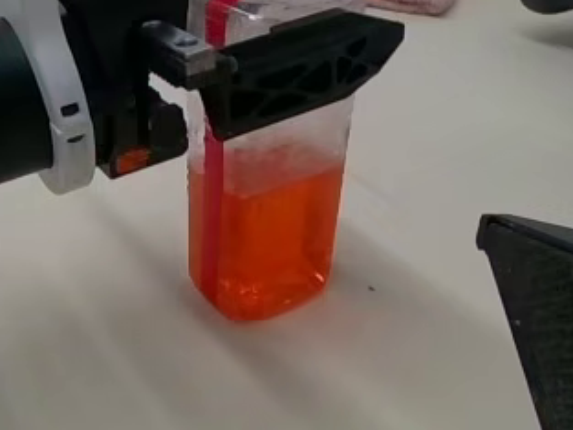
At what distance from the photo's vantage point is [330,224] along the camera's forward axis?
294 millimetres

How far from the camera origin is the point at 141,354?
0.900 feet

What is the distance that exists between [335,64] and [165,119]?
0.053 m

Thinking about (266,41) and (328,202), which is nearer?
(266,41)

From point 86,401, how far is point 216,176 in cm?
9.2

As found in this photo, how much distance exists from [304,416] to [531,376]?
16.9 centimetres

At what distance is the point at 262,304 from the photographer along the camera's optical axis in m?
0.292

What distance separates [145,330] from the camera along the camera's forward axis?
0.285 meters

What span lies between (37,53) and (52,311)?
0.140 metres

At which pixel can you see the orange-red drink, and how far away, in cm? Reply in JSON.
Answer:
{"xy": [262, 235], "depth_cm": 27.4}

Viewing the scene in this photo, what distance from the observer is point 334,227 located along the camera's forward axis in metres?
0.298

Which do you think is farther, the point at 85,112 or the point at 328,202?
the point at 328,202

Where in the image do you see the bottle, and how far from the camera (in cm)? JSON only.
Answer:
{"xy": [268, 165], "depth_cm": 25.6}

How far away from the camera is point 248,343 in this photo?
285 mm

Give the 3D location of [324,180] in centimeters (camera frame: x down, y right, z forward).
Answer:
(-1.3, 1.4, 27.7)

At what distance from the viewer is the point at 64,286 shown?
0.301 meters

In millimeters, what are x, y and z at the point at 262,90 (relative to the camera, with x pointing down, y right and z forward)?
(-36, -7, 209)

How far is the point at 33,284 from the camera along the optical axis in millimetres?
300

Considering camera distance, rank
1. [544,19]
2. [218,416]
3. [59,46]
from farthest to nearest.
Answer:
1. [544,19]
2. [218,416]
3. [59,46]
